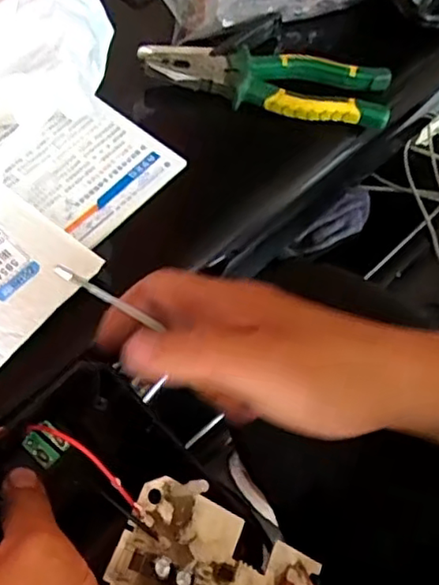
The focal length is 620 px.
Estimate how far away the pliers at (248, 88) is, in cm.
50.3
